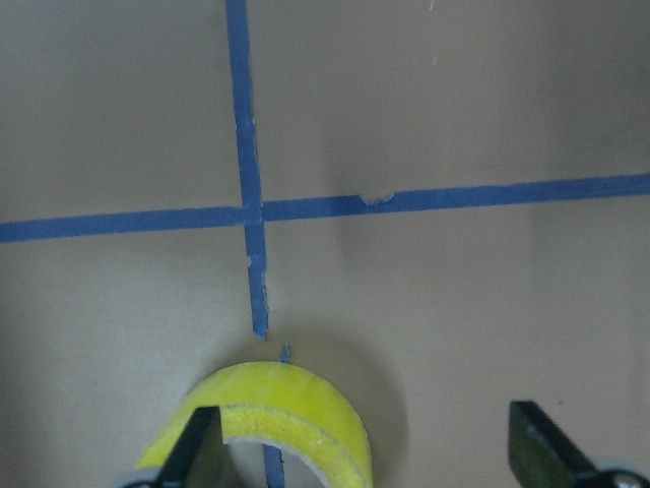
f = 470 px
> What's the depth of the tape at (276,404) in this frame in millimeters?
200 mm
> Figure out whether the tape at (276,404) lies left or right of the hand.
Left
